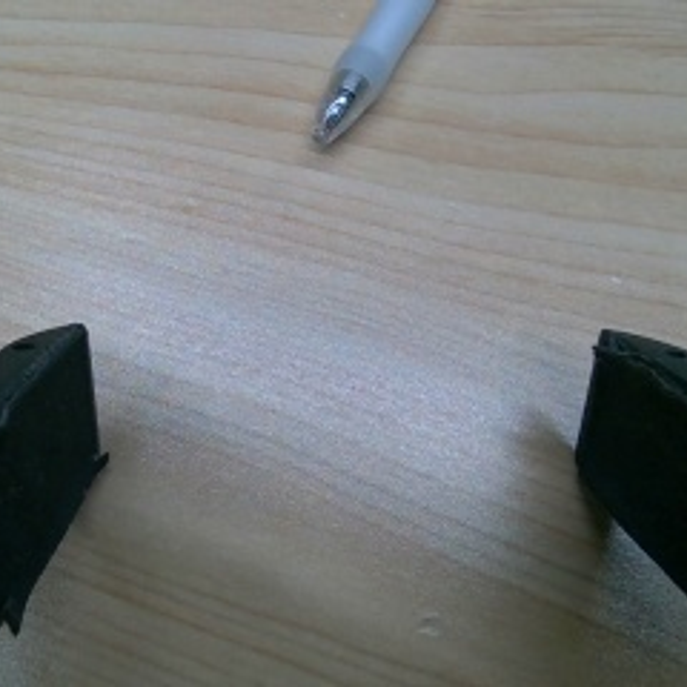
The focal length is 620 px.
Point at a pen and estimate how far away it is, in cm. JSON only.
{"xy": [364, 67], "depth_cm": 13.0}
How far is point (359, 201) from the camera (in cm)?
12.5
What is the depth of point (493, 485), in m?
0.099
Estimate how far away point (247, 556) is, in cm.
9.4
